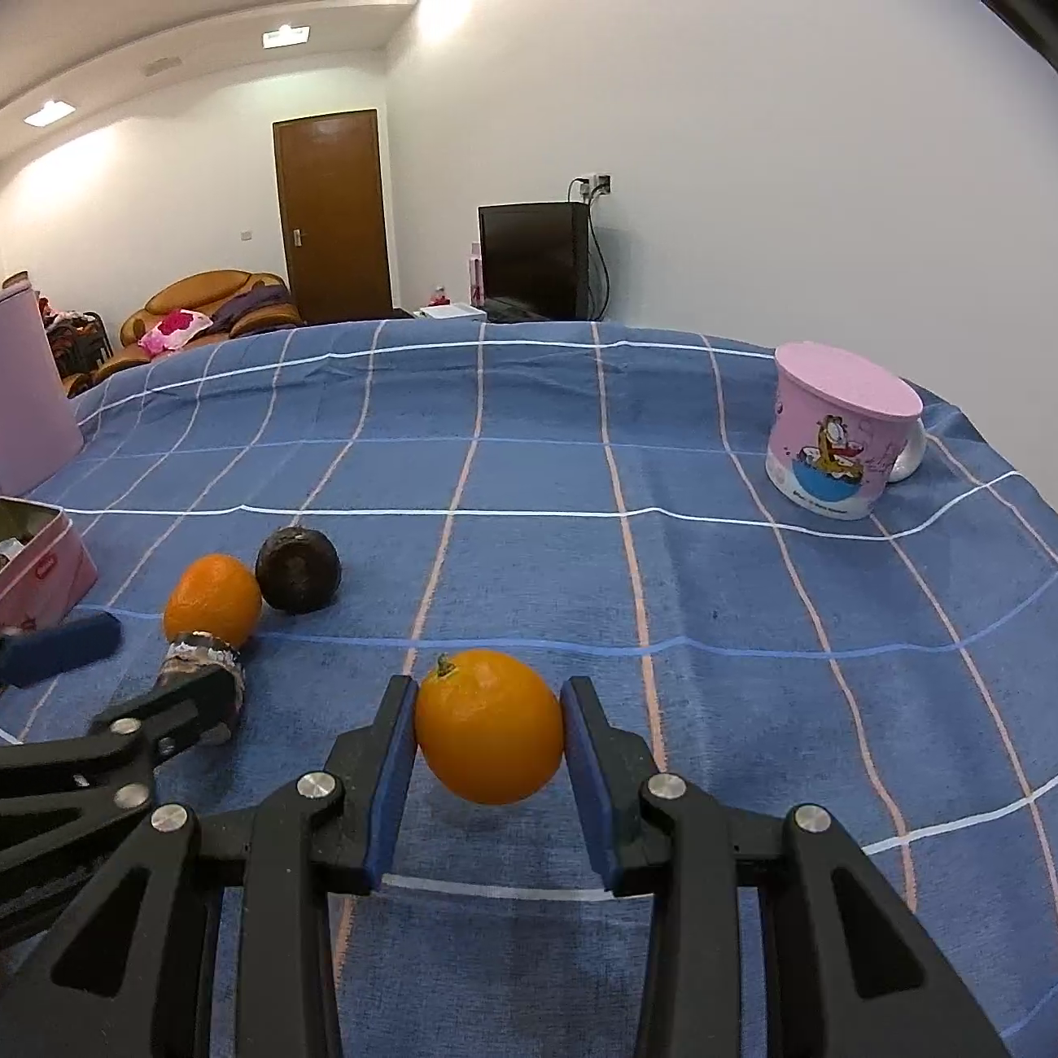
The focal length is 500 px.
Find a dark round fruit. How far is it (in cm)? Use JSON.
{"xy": [297, 570], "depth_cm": 19.9}
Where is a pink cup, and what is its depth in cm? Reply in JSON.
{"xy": [848, 431], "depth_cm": 21.7}
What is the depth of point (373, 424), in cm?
35.8
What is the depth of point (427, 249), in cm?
299.8
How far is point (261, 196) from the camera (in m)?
2.990
